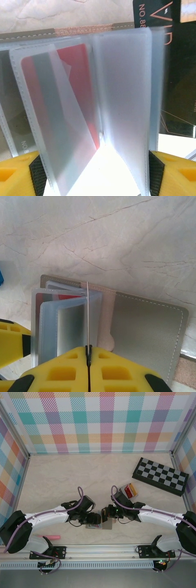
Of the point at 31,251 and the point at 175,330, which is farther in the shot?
the point at 31,251

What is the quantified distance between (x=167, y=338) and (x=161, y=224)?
8.9cm

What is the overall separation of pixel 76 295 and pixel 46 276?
0.085 meters

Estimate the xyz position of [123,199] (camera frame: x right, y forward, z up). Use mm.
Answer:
(22, 146, 81)

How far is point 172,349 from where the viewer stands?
0.444 ft

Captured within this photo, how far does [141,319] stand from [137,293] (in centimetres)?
2.2

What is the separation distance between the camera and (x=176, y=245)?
130 millimetres

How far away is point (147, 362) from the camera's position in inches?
5.62

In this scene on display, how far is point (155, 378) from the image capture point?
2.44 inches

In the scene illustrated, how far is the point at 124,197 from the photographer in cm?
14.6

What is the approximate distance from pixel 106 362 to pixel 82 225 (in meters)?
0.141

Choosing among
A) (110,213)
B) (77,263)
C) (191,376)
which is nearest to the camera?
(191,376)

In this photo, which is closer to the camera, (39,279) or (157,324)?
(157,324)

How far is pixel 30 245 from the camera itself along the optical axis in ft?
0.710

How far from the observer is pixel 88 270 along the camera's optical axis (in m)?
0.174

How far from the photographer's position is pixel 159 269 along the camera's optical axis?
13.8cm

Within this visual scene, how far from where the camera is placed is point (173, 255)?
132mm

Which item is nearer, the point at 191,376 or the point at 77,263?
the point at 191,376

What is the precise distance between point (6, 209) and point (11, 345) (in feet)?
0.639

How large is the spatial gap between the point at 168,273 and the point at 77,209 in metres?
0.111

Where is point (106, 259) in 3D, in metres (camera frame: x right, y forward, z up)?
(0.008, 0.161, 0.032)

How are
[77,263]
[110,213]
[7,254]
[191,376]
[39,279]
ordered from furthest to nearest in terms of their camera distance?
[7,254] → [39,279] → [77,263] → [110,213] → [191,376]

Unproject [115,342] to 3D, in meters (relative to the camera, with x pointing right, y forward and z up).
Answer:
(0.016, 0.159, -0.045)
